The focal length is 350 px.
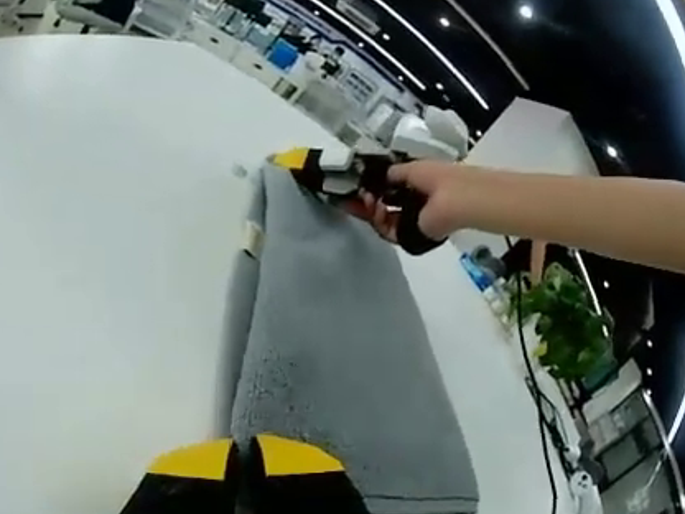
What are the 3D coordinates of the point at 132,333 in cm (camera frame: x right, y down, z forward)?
(-8.3, 3.1, 11.9)

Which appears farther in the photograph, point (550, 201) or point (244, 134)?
point (244, 134)

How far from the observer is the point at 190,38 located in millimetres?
2179

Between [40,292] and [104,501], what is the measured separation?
0.08 metres

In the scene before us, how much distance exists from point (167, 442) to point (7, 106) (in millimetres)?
241

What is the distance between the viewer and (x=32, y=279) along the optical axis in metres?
0.10

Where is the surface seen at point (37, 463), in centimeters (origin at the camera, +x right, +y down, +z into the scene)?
(-8.4, 6.0, 5.7)

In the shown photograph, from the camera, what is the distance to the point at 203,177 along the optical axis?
0.26 metres

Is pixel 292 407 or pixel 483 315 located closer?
pixel 292 407

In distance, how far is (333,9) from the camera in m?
5.12

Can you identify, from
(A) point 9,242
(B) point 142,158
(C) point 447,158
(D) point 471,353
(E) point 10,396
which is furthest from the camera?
(D) point 471,353

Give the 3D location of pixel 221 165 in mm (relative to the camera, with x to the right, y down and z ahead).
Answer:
(-109, -86, 302)

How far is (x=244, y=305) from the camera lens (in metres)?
0.19

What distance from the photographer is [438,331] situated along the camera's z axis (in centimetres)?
41.8

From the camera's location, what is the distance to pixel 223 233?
22.2 centimetres

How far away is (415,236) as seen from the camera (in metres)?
0.30

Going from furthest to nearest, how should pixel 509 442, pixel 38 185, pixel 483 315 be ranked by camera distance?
pixel 483 315 > pixel 509 442 > pixel 38 185

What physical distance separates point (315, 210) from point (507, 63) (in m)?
4.43

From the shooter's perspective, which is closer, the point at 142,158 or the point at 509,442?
the point at 142,158

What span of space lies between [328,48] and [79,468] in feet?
21.49

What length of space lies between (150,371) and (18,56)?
342 mm

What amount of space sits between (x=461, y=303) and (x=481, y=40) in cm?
449.2

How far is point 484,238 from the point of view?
3.35m
